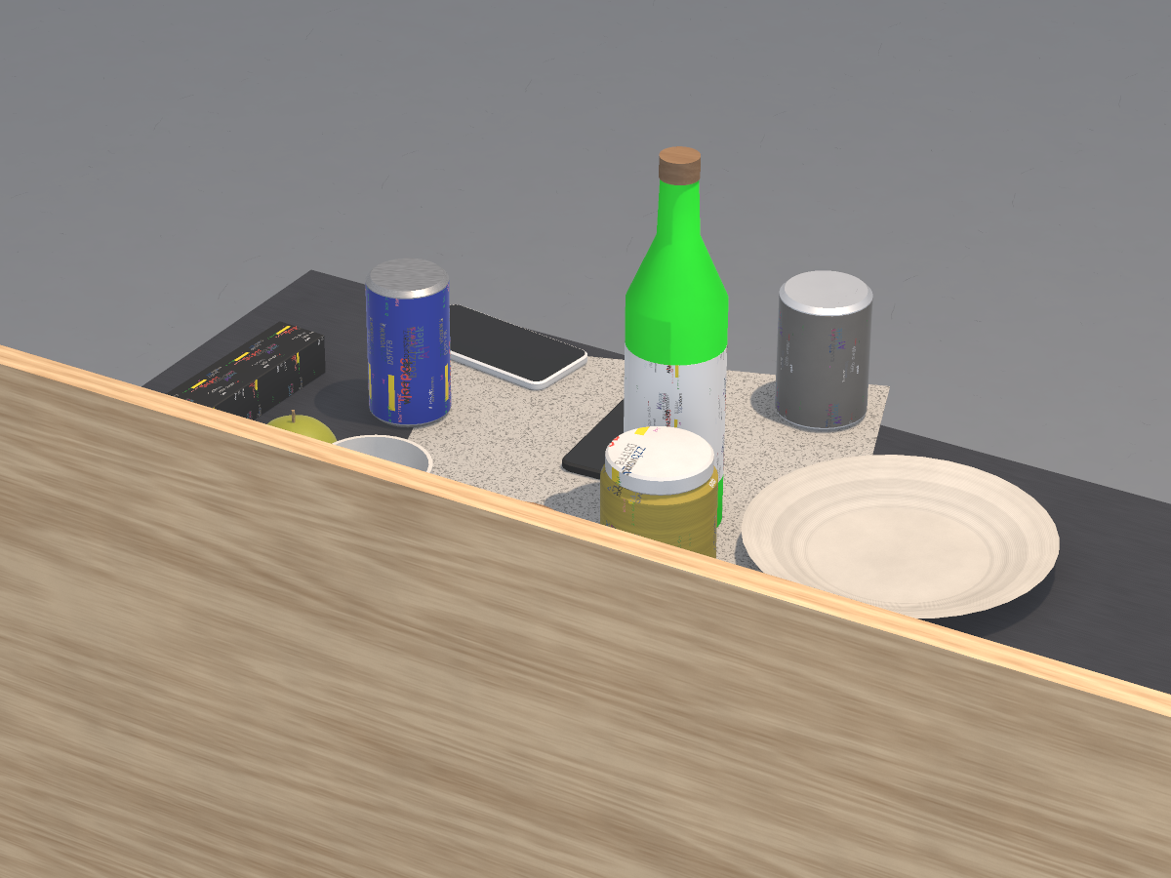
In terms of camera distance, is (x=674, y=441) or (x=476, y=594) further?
(x=674, y=441)

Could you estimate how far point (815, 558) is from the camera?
8.087ft

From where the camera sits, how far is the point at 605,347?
4.15 metres

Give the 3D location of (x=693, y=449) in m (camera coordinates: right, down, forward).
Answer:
(0.078, 0.007, 2.406)

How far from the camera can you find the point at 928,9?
513.0 centimetres

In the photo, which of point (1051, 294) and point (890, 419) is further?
point (1051, 294)

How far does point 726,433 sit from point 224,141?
2.18 m

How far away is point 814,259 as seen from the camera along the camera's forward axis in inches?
171.96

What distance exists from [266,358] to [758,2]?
8.562ft

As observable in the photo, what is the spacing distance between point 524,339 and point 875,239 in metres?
1.73

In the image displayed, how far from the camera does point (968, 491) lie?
8.305ft

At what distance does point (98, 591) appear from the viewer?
6.911 feet

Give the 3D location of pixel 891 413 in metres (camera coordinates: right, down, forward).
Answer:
(0.370, -0.031, 4.006)

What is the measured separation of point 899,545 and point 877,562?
0.098ft

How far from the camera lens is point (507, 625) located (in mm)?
1939

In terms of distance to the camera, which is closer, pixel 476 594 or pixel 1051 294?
pixel 476 594

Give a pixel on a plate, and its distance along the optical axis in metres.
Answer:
[903,534], 2.496 metres

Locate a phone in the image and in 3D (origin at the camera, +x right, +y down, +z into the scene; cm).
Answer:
(509, 349), at (-6.3, -7.4, 274.2)

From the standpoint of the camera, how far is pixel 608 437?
8.577 ft
